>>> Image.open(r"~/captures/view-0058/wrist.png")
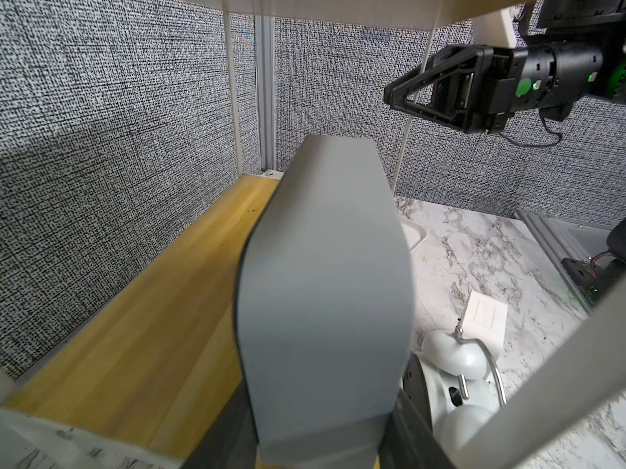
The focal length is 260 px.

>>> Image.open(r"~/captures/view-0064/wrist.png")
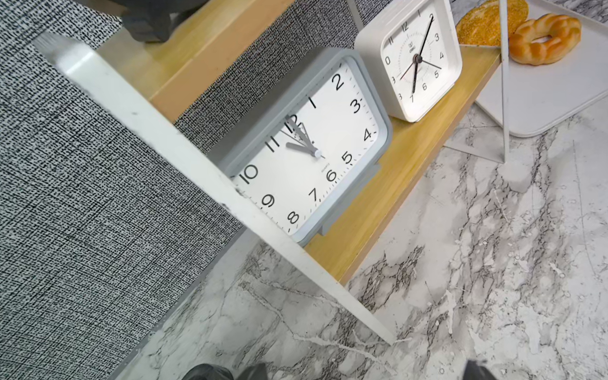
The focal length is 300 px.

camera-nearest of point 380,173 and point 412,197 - point 380,173
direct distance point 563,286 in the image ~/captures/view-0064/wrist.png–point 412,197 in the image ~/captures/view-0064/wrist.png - 21.1 cm
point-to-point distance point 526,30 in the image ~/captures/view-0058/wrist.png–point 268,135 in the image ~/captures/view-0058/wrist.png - 62.1 cm
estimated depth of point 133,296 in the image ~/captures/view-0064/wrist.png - 58.7 cm
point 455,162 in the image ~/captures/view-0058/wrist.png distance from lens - 69.3 cm
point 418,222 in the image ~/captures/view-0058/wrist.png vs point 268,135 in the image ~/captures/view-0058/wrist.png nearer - point 418,222 in the image ~/captures/view-0058/wrist.png
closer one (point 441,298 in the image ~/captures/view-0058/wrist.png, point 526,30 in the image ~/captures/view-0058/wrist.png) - point 526,30 in the image ~/captures/view-0058/wrist.png
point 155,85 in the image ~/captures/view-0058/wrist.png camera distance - 41.8 cm
